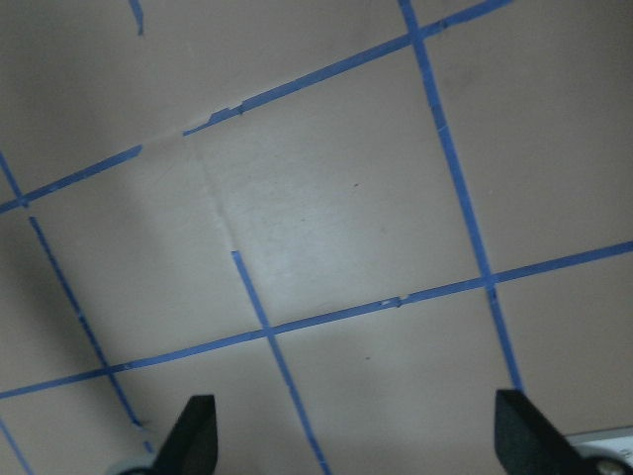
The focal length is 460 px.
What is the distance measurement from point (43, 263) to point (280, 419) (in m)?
0.353

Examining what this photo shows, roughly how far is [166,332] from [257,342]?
11.8 cm

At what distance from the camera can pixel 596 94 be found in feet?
1.265

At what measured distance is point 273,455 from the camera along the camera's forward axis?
58.4 cm

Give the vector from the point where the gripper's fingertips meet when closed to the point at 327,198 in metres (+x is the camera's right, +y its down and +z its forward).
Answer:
(-0.002, -0.099, 0.305)

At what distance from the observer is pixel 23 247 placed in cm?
57.3

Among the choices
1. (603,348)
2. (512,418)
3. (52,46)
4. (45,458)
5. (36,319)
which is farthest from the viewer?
(45,458)

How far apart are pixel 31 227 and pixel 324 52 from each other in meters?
0.413

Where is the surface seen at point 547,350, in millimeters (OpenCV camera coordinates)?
(232, 113, 463)

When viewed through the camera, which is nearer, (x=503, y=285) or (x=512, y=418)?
(x=512, y=418)

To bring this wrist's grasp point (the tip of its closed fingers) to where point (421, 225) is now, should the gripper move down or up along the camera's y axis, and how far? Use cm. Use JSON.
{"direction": "up", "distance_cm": 7.1}

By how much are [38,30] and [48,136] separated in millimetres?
110

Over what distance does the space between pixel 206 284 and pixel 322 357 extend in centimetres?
15.8

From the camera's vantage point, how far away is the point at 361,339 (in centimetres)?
50.5

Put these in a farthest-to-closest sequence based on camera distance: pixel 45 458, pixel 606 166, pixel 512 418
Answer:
pixel 45 458, pixel 606 166, pixel 512 418

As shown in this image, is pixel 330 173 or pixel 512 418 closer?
pixel 512 418

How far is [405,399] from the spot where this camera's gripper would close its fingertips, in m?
0.386

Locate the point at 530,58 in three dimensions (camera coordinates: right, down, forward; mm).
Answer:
(180, -153, 388)

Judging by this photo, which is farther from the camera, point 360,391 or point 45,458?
point 45,458

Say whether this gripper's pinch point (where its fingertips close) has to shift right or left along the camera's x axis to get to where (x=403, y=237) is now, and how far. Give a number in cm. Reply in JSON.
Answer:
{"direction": "right", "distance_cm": 7.3}

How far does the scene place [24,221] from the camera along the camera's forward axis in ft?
1.837

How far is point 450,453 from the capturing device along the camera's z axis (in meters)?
0.525

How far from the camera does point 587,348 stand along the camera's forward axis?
453mm

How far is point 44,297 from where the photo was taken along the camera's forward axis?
590 millimetres

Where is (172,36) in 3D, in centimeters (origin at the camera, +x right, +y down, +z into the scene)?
(-14.2, -19.9, 44.9)

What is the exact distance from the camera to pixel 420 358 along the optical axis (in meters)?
0.497

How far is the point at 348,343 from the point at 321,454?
16.2cm
